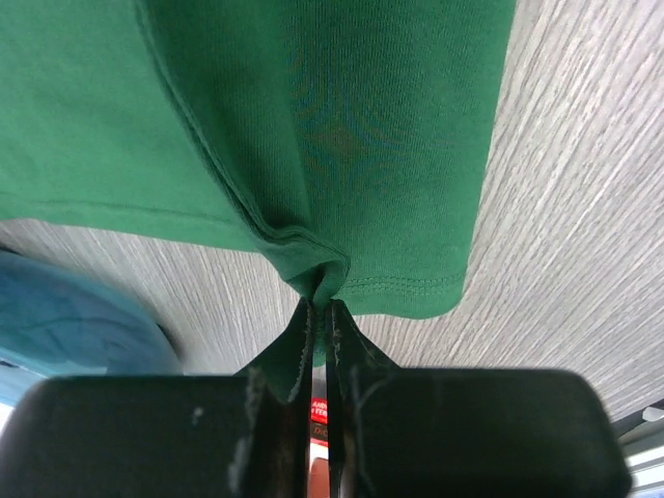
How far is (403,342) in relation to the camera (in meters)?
0.261

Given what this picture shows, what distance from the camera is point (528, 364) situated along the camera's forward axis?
0.241 meters

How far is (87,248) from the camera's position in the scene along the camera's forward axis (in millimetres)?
277

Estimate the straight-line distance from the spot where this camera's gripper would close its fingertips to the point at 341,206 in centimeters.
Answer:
4.3

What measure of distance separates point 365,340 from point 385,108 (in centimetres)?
7.7

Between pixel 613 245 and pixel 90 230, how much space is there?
0.281 m

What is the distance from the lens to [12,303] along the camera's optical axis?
1.102 feet

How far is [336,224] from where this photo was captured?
0.579ft

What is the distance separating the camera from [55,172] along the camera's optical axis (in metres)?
0.213

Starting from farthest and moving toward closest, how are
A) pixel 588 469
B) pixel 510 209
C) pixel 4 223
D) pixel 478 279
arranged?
pixel 4 223, pixel 478 279, pixel 510 209, pixel 588 469

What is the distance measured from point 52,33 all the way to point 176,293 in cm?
18.2

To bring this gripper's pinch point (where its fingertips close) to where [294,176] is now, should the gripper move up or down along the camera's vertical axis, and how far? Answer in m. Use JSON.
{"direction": "up", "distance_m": 0.048}

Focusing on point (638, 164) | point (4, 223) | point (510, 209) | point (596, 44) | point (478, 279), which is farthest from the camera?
point (4, 223)

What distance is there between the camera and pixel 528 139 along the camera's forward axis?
5.17 inches

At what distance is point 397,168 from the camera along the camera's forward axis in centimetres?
14.9

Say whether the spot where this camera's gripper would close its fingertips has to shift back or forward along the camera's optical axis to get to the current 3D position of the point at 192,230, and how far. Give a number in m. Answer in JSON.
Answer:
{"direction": "forward", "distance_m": 0.072}

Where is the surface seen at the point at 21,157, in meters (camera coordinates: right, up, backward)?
(-0.163, 0.049, -0.211)

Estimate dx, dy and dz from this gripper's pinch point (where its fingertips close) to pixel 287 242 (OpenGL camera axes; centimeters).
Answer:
(-1.6, 2.2, -2.6)

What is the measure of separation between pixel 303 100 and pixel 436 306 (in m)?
0.117

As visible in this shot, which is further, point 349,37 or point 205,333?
point 205,333

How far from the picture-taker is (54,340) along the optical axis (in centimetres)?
37.5

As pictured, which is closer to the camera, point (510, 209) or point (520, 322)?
point (510, 209)

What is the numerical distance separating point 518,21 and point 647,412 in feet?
0.844

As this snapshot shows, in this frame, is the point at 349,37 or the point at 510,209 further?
the point at 510,209

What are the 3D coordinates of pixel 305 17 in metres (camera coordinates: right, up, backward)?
(-0.008, 0.068, -0.118)

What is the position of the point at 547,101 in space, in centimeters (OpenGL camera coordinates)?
(6.4, 4.5, -12.0)

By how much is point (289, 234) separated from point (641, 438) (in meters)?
0.291
